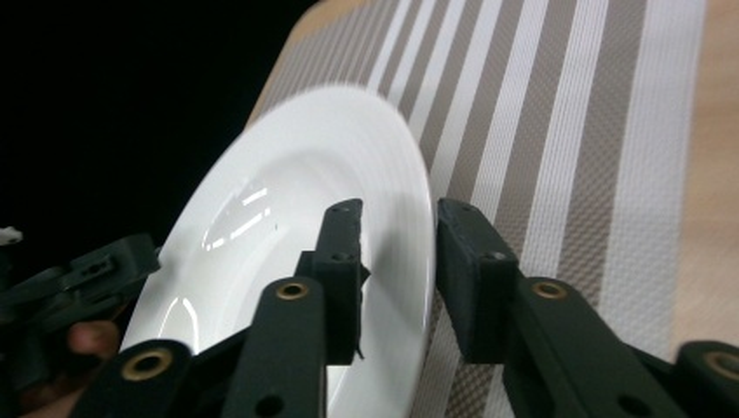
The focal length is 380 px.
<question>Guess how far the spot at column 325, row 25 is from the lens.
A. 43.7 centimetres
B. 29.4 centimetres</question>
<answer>B. 29.4 centimetres</answer>
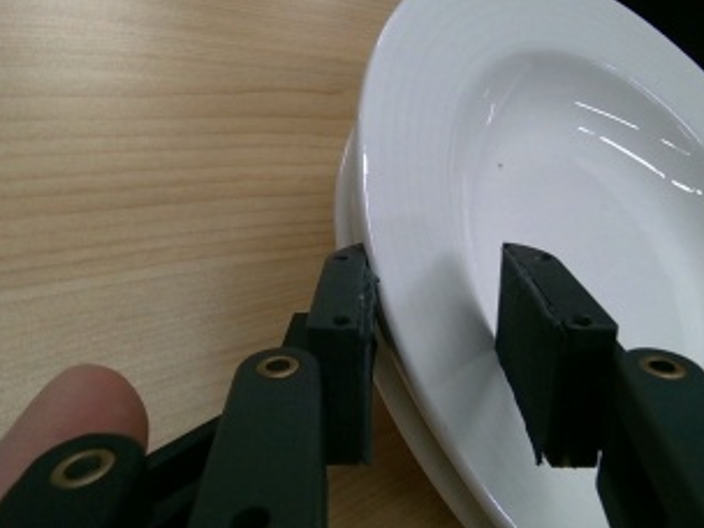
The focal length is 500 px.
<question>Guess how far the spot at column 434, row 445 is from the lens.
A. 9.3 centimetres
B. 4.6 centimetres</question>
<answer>A. 9.3 centimetres</answer>
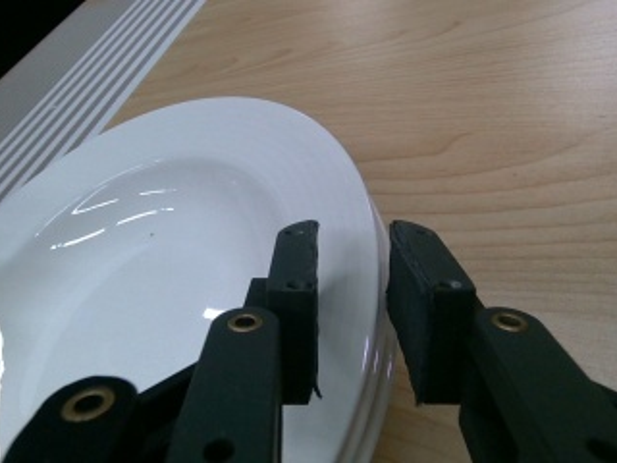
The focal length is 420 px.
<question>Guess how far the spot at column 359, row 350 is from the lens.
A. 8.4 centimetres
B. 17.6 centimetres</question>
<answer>A. 8.4 centimetres</answer>
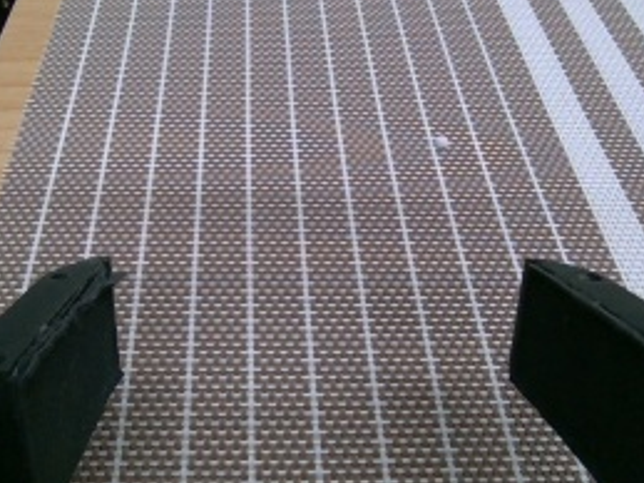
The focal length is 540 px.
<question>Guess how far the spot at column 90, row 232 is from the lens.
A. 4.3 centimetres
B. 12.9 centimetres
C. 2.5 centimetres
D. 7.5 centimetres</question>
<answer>B. 12.9 centimetres</answer>
